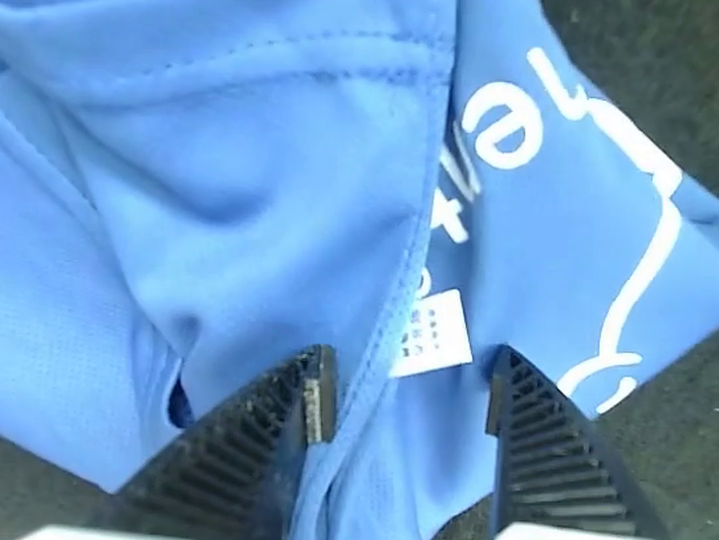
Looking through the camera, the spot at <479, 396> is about 14.6cm away.
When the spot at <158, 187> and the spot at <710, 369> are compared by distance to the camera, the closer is the spot at <158, 187>.
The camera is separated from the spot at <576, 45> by 13.6cm.
